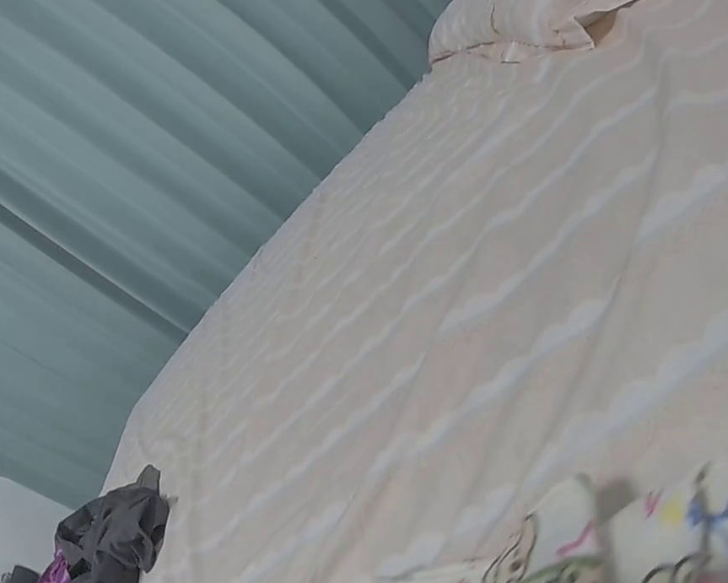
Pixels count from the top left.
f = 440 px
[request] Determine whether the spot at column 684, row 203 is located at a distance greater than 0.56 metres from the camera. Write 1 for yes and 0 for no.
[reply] 0
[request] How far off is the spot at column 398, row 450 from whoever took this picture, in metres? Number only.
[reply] 0.286
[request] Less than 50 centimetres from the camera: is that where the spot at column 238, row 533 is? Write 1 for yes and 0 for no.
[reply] 1
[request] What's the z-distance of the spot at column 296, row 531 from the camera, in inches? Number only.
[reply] 12.4
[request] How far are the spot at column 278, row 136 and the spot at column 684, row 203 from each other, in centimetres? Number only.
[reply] 139.9
